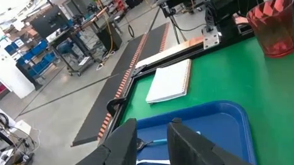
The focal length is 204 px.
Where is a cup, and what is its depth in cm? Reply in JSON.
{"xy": [273, 25], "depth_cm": 45.6}
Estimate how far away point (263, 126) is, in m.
0.377
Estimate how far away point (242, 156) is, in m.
0.352
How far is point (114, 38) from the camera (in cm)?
493.3
